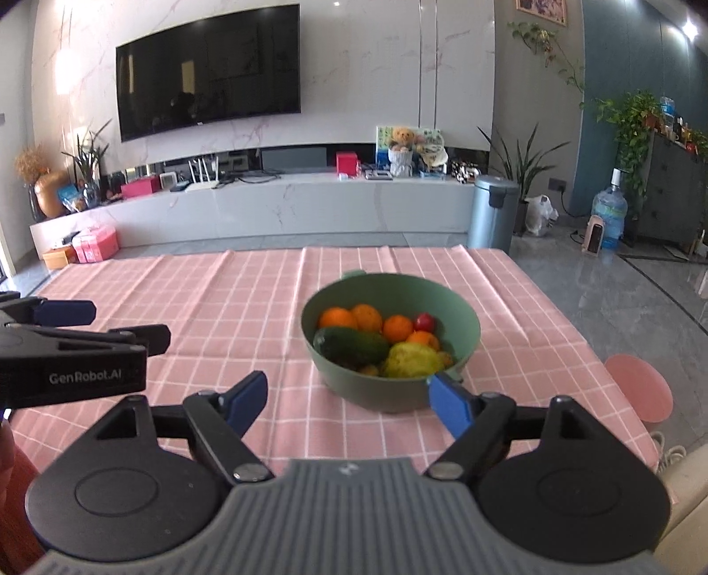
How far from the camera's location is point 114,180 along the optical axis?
74.43 inches

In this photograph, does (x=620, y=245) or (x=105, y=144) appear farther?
(x=620, y=245)

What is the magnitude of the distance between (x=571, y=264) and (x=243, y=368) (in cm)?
186.1

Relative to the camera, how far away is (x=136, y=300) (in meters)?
0.531

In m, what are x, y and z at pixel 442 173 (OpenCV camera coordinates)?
(0.560, -0.765, 1.848)

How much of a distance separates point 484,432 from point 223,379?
1.208 ft

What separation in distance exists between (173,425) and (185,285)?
0.574 metres

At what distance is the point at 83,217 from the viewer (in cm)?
170.9

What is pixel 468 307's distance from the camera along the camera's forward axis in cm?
37.0

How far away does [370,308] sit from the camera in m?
0.422

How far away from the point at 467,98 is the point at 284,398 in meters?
2.055

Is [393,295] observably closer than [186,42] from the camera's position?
Yes

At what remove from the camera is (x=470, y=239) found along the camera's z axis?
169.9cm

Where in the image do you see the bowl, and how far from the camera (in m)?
(381, 389), 0.286 m

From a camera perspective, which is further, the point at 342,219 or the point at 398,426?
the point at 342,219

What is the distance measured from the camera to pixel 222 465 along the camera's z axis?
0.183ft

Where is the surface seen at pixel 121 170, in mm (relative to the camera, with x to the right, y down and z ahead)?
(-1632, -925, 1826)

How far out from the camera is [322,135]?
1818 millimetres
